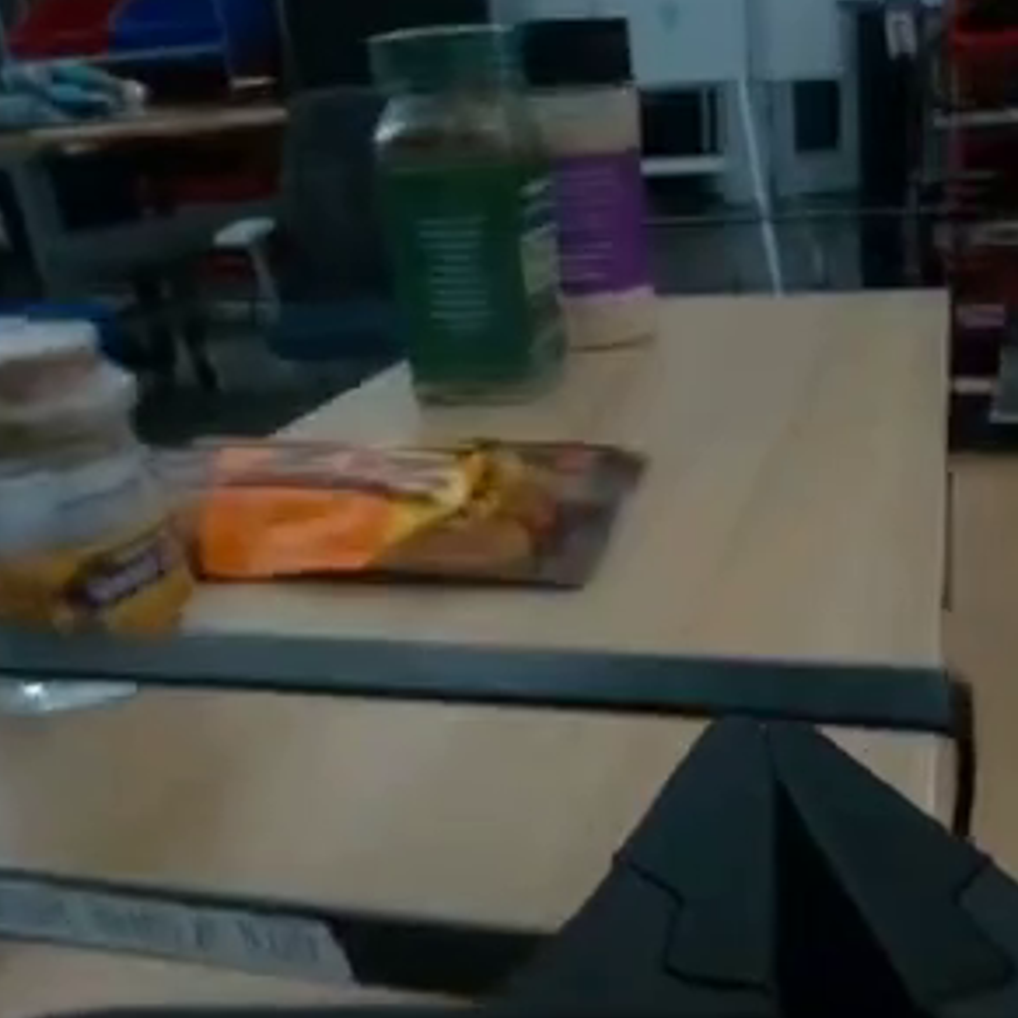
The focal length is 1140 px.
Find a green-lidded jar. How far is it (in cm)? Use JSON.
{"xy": [453, 138], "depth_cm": 32.2}
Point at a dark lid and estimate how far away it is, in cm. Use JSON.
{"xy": [571, 47], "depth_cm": 38.2}
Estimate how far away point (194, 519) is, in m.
0.24
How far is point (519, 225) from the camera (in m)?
0.34
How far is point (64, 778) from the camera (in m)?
0.18
